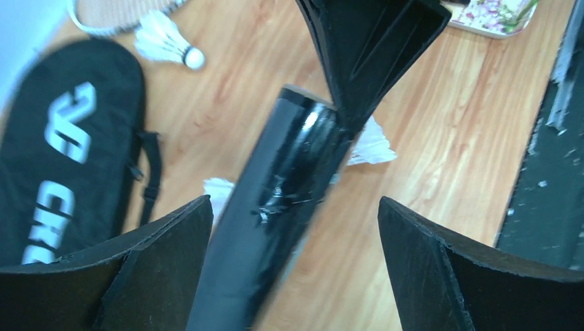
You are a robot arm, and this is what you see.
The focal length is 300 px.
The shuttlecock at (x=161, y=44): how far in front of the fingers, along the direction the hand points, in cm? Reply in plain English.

In the gripper's forward direction, the gap from the tips to the shuttlecock at (x=161, y=44) measures 29.4 cm.

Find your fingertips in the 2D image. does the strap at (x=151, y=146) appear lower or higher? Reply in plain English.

In the 2D image, the strap at (x=151, y=146) appears higher than the fingertips.

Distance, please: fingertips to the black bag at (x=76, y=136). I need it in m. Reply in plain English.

Measured from the fingertips, the black bag at (x=76, y=136) is 0.414 m away.

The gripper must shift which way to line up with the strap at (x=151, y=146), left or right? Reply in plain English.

For alignment with the strap at (x=151, y=146), the direction of travel is left.

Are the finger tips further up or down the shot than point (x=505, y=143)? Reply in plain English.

The finger tips are further down in the shot.

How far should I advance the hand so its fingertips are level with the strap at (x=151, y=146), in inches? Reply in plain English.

The remaining forward travel before the fingers are even with the strap at (x=151, y=146) is 7.0 in.

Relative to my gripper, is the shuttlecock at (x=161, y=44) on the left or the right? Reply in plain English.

In the photo, the shuttlecock at (x=161, y=44) is found to the left of the gripper.

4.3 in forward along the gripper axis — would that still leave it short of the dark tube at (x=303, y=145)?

No

